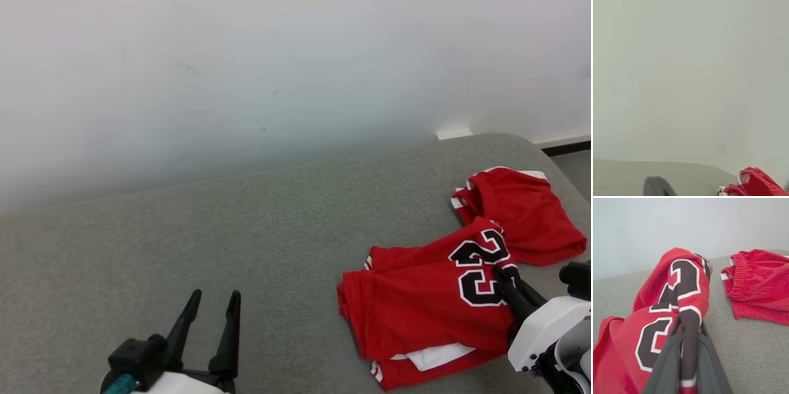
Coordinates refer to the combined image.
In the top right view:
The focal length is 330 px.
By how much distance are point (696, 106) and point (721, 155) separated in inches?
9.82

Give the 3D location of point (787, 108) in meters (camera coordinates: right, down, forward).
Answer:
(0.301, 0.040, 1.279)

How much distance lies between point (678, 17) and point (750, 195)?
461 mm

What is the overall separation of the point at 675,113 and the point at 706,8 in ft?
0.876

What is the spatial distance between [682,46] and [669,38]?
0.046 metres

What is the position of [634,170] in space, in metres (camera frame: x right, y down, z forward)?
(-0.082, 0.110, 0.502)

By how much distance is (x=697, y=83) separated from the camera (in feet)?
3.085

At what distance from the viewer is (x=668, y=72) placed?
857mm

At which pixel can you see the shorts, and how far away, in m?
[756,194], 0.495 m

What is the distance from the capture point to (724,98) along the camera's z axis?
103.8 centimetres

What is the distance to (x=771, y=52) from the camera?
1.097m

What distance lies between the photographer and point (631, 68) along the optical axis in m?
0.773

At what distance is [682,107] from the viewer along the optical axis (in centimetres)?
93.8

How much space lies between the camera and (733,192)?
1.666 feet

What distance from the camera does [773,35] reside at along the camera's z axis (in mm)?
1071
